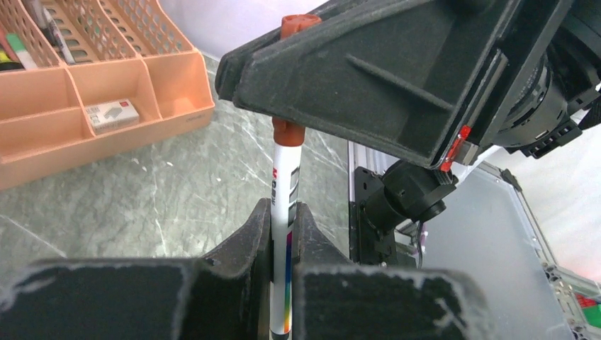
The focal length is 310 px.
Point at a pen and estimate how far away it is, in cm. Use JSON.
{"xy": [288, 131], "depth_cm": 9.7}
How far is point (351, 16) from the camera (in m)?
0.09
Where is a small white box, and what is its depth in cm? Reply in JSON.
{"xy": [113, 115], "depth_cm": 35.9}
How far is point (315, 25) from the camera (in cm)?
8.8
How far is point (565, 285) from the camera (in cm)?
65.1
